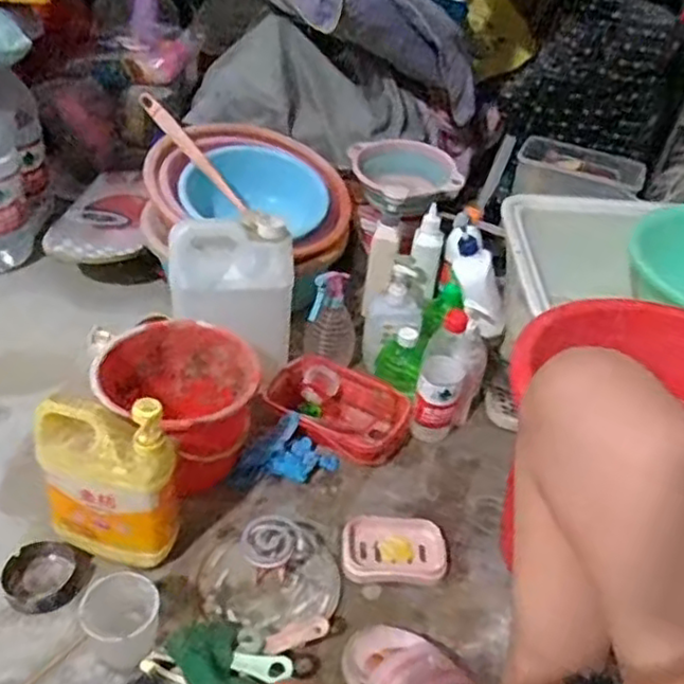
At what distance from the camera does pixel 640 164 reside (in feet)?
4.655

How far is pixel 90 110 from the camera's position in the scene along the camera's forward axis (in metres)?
1.592

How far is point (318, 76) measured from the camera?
137.9cm

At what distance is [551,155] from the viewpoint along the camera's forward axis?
140.3cm

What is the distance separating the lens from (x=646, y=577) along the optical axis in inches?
17.69

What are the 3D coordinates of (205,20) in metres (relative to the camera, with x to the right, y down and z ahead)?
(-0.363, -0.858, 1.881)

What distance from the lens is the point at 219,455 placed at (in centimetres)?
88.8

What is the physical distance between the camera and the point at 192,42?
1774 mm

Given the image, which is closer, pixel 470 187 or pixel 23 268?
pixel 23 268

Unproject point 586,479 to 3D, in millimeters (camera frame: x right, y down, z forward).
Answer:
(166, 93, 479)

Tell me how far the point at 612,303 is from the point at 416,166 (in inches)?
23.46

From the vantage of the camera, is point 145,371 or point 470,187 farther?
point 470,187

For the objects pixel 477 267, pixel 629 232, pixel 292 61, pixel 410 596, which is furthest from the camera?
pixel 292 61

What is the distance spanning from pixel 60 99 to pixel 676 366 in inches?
54.55

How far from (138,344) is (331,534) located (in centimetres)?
36.5

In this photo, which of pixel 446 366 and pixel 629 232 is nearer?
pixel 446 366

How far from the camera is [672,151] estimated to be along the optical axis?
140.1 cm

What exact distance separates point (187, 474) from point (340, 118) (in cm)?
82.3

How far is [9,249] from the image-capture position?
51.72 inches

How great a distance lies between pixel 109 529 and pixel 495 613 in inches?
18.04

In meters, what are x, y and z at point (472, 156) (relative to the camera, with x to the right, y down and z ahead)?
(0.291, -0.414, 1.567)

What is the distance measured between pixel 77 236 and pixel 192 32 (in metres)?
0.825

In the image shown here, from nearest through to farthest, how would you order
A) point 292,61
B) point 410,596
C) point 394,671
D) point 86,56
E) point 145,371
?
point 394,671
point 410,596
point 145,371
point 292,61
point 86,56
